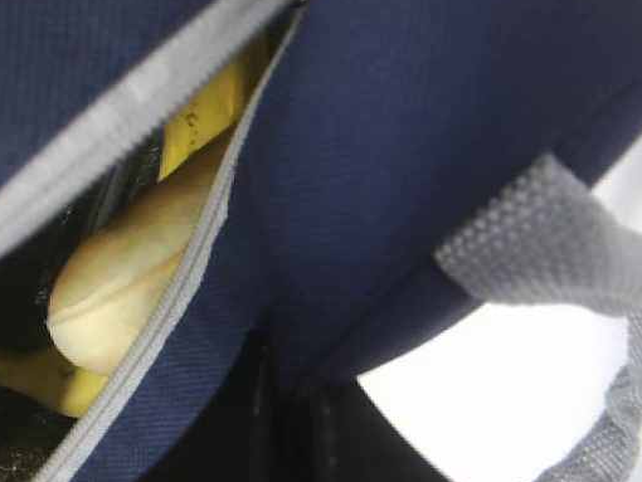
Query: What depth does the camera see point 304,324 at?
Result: 10.8 centimetres.
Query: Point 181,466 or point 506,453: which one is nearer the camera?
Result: Point 181,466.
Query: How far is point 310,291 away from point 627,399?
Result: 25.1 centimetres.
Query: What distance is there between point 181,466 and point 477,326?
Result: 24.1 centimetres.
